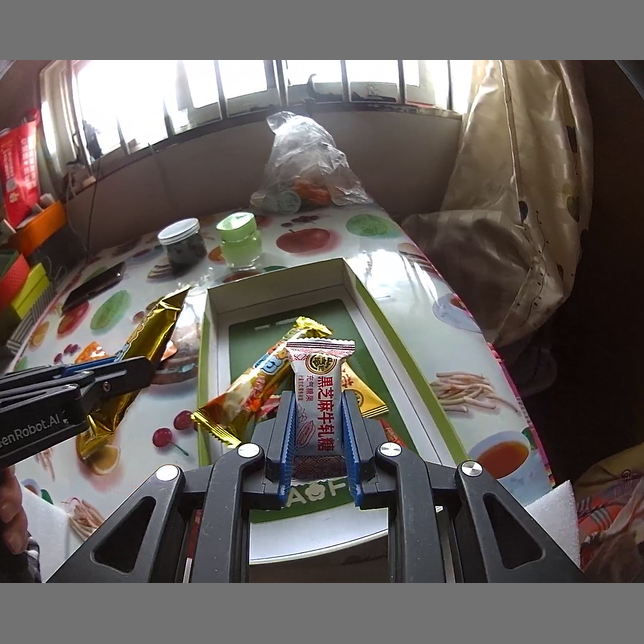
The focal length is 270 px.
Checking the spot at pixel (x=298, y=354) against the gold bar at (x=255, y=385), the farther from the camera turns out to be the gold bar at (x=255, y=385).
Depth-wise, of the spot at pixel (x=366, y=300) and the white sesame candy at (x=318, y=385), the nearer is the white sesame candy at (x=318, y=385).
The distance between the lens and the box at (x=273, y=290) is 11.0 inches.
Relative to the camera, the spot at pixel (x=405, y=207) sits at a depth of 24.6 inches.
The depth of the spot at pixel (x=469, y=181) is 20.5 inches.
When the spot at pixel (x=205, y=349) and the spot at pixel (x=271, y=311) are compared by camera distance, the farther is the spot at pixel (x=271, y=311).
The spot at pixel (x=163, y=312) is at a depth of 6.2 inches.
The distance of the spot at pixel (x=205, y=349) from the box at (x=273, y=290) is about 4.0 inches.
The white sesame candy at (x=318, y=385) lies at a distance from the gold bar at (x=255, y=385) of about 2.7 inches.
